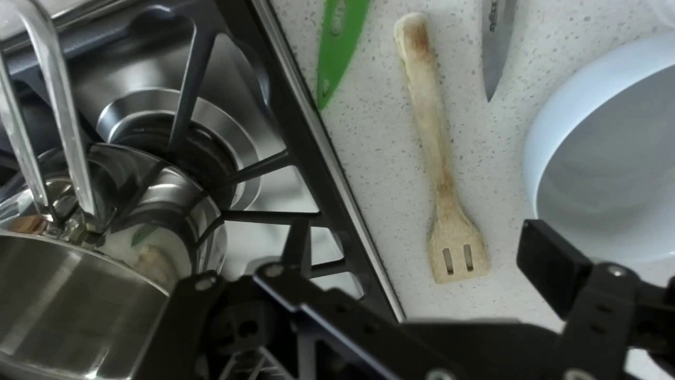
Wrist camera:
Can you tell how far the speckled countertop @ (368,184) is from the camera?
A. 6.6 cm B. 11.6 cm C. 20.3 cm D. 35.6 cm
D.

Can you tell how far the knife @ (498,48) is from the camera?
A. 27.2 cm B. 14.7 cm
A.

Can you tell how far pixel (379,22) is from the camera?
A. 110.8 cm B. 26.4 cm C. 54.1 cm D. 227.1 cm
B.

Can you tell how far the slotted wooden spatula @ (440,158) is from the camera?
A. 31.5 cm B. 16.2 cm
A.

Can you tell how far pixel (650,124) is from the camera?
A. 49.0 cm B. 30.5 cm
B.

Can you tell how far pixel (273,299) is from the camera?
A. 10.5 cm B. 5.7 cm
A.

